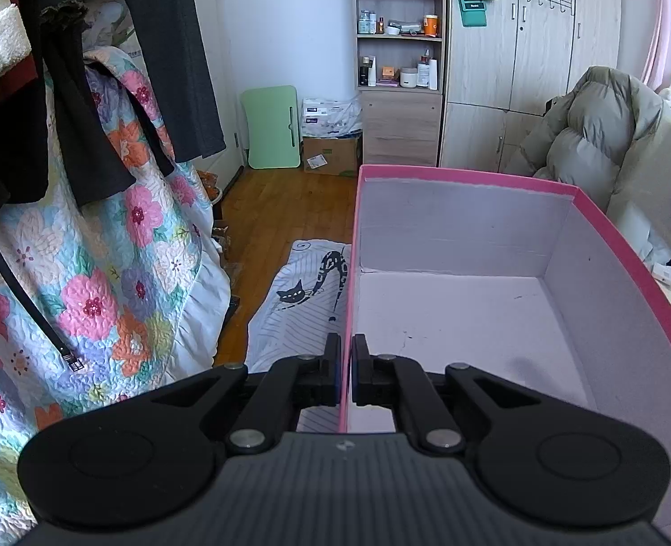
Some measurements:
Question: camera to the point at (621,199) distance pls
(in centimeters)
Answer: 56.5 centimeters

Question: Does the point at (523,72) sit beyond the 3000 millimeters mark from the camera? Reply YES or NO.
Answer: NO

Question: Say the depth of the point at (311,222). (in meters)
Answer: 1.690 meters

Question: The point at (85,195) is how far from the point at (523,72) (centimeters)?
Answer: 196.0 centimeters

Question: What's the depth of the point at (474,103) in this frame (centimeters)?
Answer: 153.5 centimeters

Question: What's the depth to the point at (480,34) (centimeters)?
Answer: 126.5 centimeters

